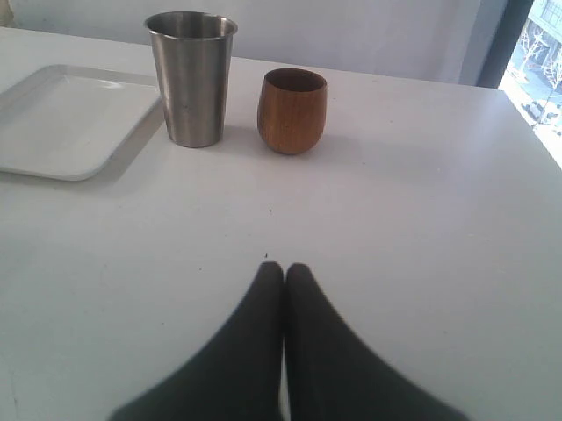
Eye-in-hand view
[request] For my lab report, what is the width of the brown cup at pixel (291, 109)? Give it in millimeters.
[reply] 74 mm
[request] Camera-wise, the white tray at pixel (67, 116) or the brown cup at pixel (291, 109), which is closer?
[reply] The brown cup
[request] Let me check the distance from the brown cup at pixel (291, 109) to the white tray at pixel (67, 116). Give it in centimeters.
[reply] 27.8 cm
